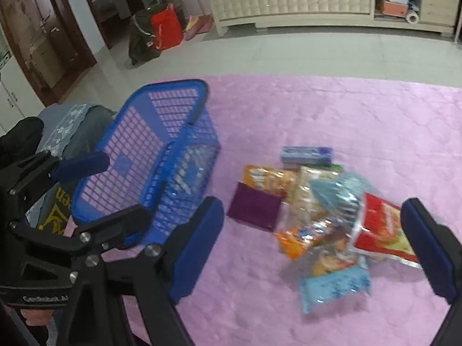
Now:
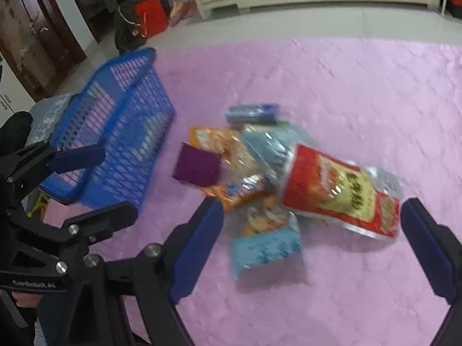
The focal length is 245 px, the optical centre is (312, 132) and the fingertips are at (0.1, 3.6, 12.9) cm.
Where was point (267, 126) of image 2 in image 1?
[324, 170]
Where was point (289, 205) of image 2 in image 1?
[361, 247]
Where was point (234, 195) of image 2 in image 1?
[307, 238]
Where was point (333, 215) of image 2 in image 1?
[395, 254]
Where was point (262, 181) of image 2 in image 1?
[331, 225]
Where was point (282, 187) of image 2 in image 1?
[354, 233]
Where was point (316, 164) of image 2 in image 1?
[382, 212]
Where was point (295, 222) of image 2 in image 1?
[363, 261]
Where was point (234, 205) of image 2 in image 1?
[307, 248]
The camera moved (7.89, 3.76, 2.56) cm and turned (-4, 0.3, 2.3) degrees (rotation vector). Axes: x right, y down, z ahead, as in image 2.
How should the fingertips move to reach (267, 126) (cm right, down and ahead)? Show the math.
In image 1: (324, 170)
Lens distortion: small
Without the rotation = (324, 170) rotated by (4, -0.3, -2.3) degrees = (324, 152)
Parallax in x = 324 - 267 = 57 px
Pixels from centre = 324 - 312 = 12 px
Depth = (focal length × move right - pixels from centre × move ahead) / parallax = (245 × 7.89 - 12 × 2.56) / 57 = (1933.05 - 30.72) / 57 = 1902.33 / 57 = 33.4 cm
Right of the camera = (x - centre x) × depth / focal length = (267 - 312) × 33.4 / 245 = -6.1 cm
Down from the camera = (y - centre y) × depth / focal length = (126 - 132) × 33.4 / 245 = -0.8 cm
Offset = (right, down, depth) - fingertips = (-6.1, -0.8, 33.4) - (0.1, 3.6, 12.9) = (-6.2, -4.4, 20.5) cm
Between the fingers? no
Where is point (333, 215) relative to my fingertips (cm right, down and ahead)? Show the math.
In image 1: (395, 254)
Lens distortion: too large to triangulate
Estimated depth ≈ 23.2 cm
Right of the camera ≈ 2.1 cm
Down from the camera ≈ 8.3 cm
Offset = (right, down, depth) - fingertips = (2.1, 8.3, 23.2) - (0.1, 3.6, 12.9) = (2.0, 4.7, 10.3) cm
Between the fingers? no
